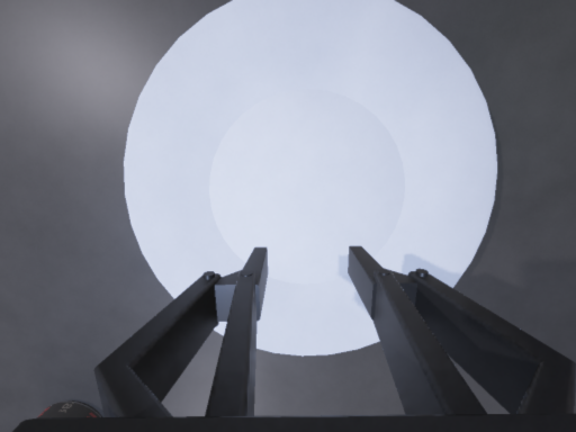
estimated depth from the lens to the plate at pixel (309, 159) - 8in.
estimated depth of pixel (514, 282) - 9in.
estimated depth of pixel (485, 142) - 7in.
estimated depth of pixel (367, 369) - 9in.
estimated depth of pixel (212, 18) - 6in.
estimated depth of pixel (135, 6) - 7in.
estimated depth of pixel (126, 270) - 9in.
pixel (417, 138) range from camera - 7in.
